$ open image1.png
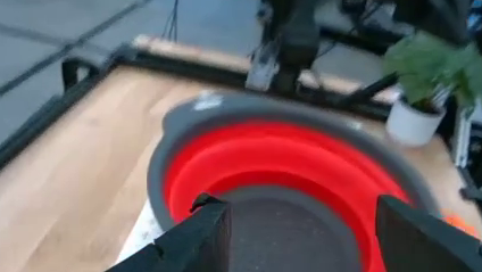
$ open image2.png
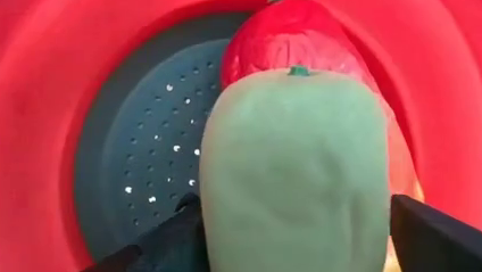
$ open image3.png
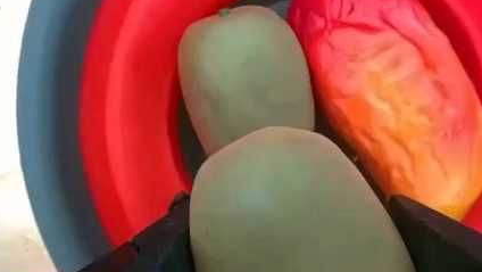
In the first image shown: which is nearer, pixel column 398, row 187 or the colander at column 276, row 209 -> Pixel column 398, row 187.
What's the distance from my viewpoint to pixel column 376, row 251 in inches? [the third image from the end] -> About 10.9 inches.
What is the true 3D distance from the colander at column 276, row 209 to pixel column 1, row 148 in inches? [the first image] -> About 16.6 inches.
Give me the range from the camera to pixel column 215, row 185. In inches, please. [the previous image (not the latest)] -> About 3.3 inches.
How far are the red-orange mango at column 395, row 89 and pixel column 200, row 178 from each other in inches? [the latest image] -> About 3.2 inches.
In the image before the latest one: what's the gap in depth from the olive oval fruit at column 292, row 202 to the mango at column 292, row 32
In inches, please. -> About 1.5 inches.
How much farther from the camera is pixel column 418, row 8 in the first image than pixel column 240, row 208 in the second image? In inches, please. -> 10.3 inches.
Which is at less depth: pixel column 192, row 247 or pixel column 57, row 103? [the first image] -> Pixel column 192, row 247.
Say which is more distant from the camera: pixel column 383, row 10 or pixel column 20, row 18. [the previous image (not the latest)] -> Pixel column 383, row 10.
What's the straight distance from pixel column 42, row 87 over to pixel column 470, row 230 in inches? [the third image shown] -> About 4.5 inches.
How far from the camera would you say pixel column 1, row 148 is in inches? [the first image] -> About 21.1 inches.
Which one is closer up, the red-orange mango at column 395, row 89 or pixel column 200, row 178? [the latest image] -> Pixel column 200, row 178.
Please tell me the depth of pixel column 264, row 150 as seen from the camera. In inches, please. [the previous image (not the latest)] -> About 3.2 inches.
